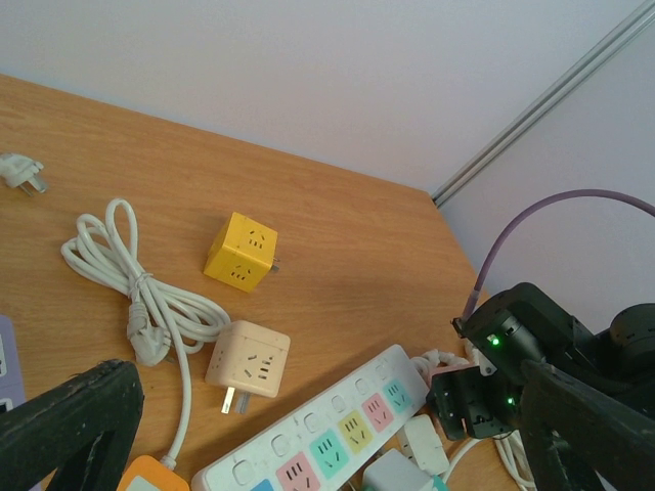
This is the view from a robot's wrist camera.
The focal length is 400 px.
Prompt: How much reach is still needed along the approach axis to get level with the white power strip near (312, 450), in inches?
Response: About 6.9 inches.

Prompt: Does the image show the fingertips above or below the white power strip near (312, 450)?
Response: The fingertips appear above the white power strip near (312, 450) in the image.

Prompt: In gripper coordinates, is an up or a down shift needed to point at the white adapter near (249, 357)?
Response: It's down.

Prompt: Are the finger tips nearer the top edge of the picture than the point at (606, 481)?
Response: Yes.

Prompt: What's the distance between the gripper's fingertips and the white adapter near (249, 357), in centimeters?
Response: The gap is 27.2 centimeters.

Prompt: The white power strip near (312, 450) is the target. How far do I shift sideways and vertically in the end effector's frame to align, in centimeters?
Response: You'd move 1.4 centimeters left and 25.9 centimeters down.

